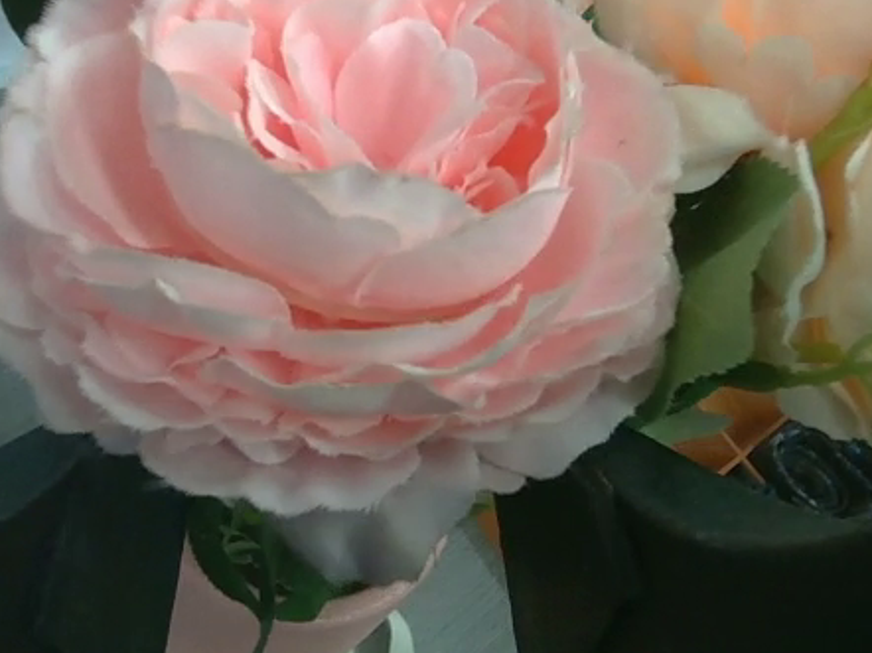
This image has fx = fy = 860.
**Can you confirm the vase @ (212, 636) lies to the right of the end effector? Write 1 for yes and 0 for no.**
0

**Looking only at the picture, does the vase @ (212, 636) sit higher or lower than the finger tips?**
Lower.

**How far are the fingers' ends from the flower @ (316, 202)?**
Approximately 84mm.

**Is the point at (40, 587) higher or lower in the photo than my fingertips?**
Lower.

